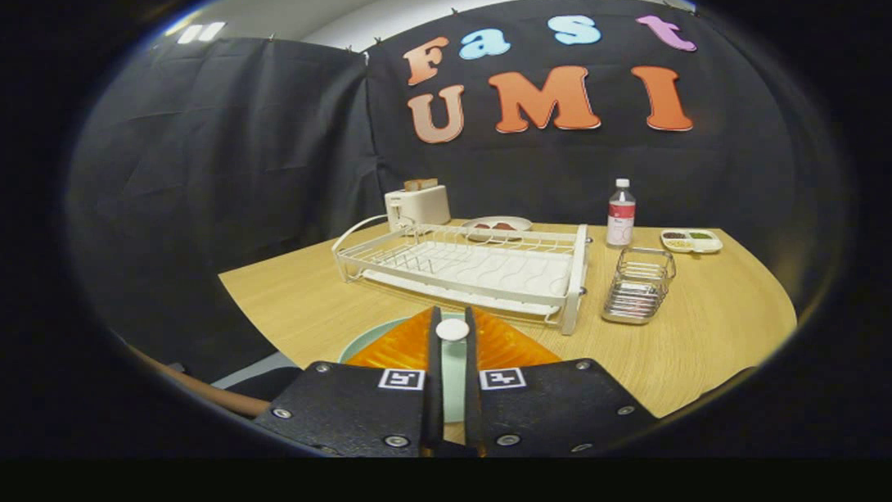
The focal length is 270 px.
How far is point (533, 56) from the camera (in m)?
0.768
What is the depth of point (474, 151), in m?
1.016
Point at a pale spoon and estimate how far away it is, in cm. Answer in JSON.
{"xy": [452, 330], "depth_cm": 11.8}
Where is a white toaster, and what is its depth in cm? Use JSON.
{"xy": [417, 205], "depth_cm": 72.3}
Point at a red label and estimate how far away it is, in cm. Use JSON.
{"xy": [621, 212], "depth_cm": 47.1}
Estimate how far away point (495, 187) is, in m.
1.007
